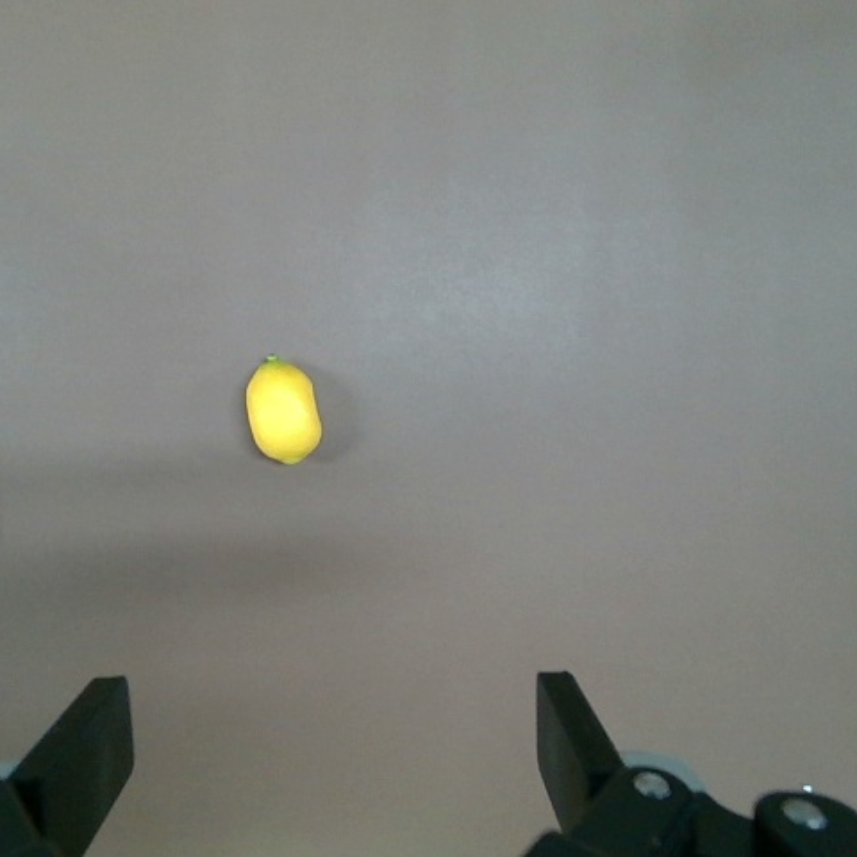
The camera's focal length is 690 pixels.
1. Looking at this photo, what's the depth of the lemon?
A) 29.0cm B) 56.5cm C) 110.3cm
B
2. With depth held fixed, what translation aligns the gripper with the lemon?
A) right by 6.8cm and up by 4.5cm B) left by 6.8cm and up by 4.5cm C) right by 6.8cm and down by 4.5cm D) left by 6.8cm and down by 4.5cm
B
